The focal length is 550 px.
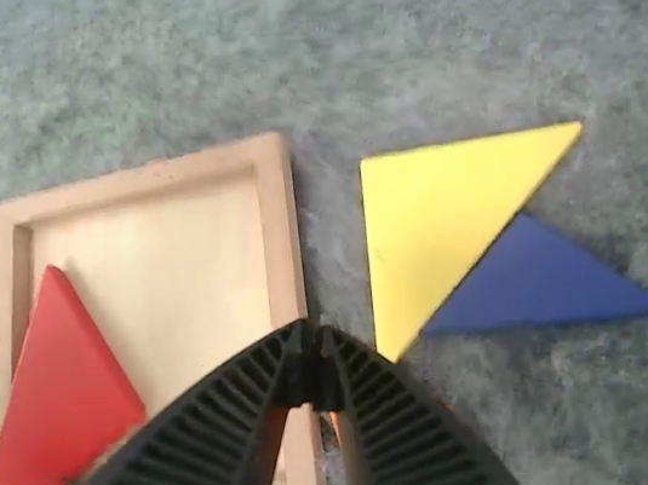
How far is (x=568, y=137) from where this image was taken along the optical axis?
165mm

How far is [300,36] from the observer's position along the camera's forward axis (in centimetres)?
20.9

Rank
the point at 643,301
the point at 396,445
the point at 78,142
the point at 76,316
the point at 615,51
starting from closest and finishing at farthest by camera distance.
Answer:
the point at 396,445
the point at 643,301
the point at 615,51
the point at 76,316
the point at 78,142

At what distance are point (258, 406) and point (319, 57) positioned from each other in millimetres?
145

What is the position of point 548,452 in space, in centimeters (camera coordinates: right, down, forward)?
(6.4, 6.0, 15.6)

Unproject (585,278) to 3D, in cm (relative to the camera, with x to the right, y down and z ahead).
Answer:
(7.4, 1.0, 15.5)

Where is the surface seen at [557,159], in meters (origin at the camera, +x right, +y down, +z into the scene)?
(0.071, -0.025, 0.167)

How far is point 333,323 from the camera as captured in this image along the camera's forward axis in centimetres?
18.3

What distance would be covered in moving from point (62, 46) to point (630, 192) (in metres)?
0.232

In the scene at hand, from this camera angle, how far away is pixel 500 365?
0.165 meters

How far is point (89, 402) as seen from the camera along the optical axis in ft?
0.630

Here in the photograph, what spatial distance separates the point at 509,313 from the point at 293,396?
7.5 cm

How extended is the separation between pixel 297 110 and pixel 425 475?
0.148 m

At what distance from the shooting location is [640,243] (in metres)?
0.160

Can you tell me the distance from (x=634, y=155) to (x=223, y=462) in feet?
0.485

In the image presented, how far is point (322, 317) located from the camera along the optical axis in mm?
184

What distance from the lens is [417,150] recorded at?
7.01 inches

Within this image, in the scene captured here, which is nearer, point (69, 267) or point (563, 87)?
point (563, 87)

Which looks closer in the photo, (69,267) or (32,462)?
(32,462)

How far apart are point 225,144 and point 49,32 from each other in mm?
110

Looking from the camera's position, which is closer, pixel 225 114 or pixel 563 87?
pixel 563 87

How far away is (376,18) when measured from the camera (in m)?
0.201

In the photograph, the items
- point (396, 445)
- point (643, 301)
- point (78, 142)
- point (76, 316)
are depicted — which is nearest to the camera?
point (396, 445)
